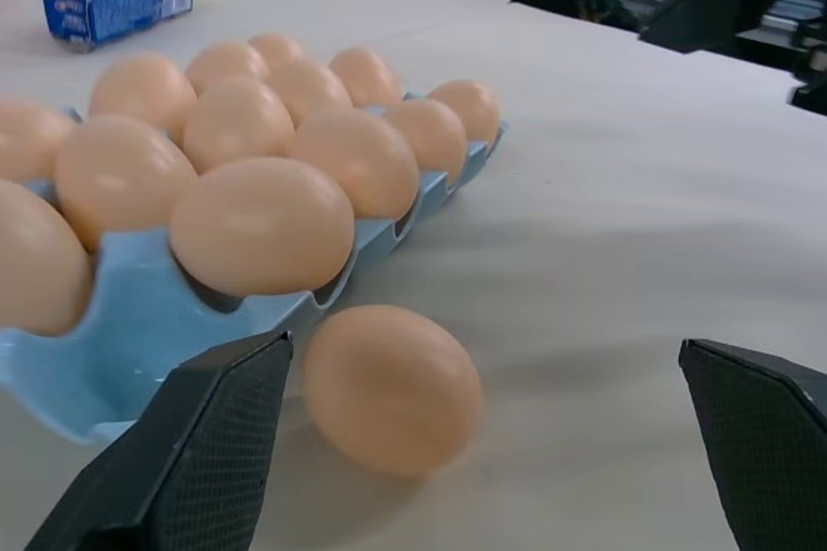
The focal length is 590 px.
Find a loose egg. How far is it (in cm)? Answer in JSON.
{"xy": [392, 387], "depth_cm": 14.0}
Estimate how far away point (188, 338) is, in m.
0.155
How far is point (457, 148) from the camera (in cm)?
23.6
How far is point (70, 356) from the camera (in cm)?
14.2
